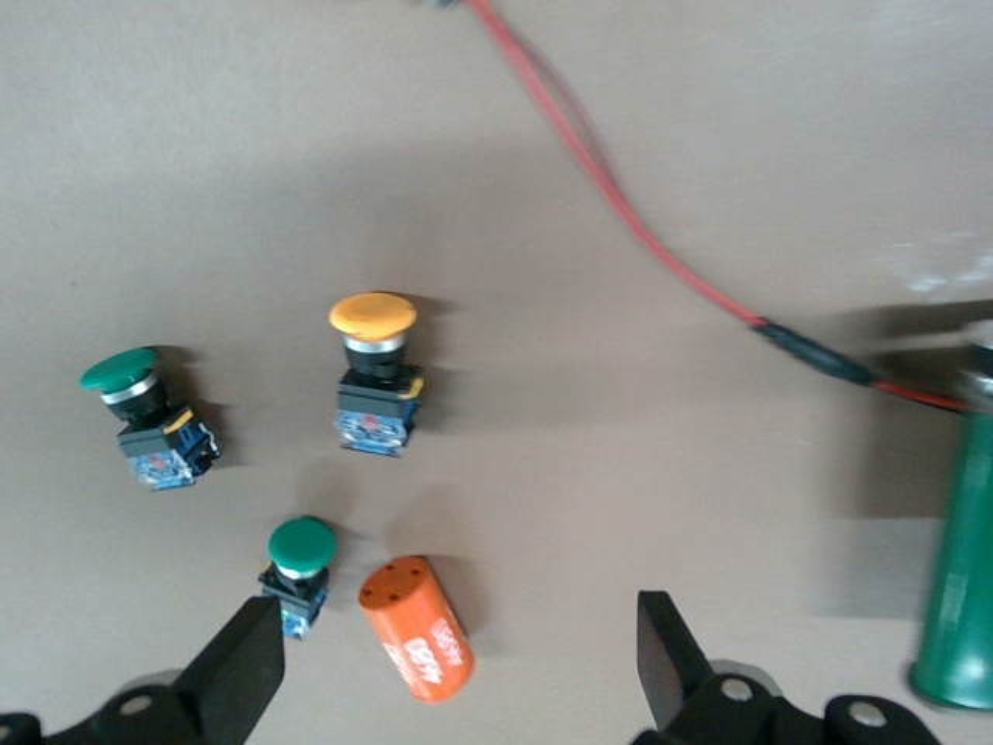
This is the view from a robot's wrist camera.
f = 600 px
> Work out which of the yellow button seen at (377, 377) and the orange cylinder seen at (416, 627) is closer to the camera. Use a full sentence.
Comparing the yellow button seen at (377, 377) and the orange cylinder seen at (416, 627), the smaller distance from the camera belongs to the yellow button.
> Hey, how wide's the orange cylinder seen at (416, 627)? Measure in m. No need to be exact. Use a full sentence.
The width of the orange cylinder seen at (416, 627) is 0.05 m.
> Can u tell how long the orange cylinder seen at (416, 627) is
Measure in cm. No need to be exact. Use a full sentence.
Measured along its longest side, the orange cylinder seen at (416, 627) is about 9 cm.
